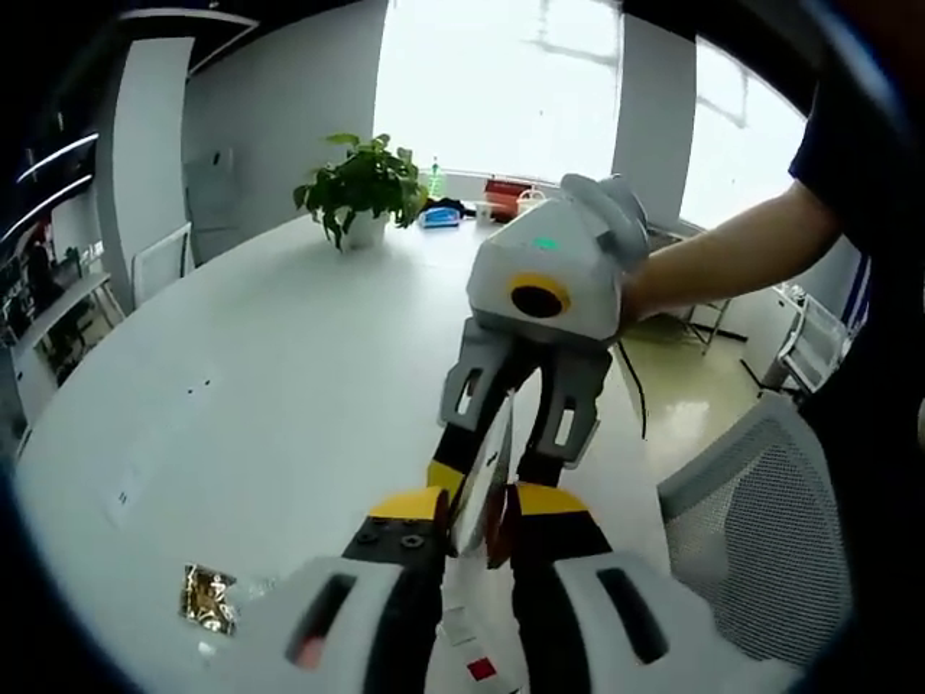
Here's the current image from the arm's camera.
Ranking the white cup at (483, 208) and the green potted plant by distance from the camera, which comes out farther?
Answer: The white cup
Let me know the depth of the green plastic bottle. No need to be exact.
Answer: 144 centimeters
